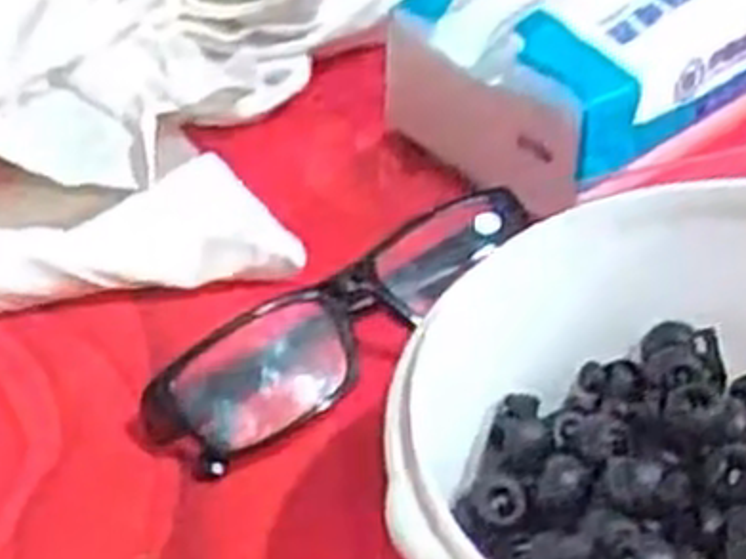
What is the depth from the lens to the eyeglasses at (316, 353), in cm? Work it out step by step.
Edges: (146, 446), (524, 211)
Real span across the line of sight ≈ 13.3 cm
Span in pixels = √((524 - 146)² + (446 - 211)²) = 445 px
Focal length ≈ 1420 px
Distance from the camera = focal length · real span / span in pixels = 1420 · 13.3 / 445 = 42.4 cm
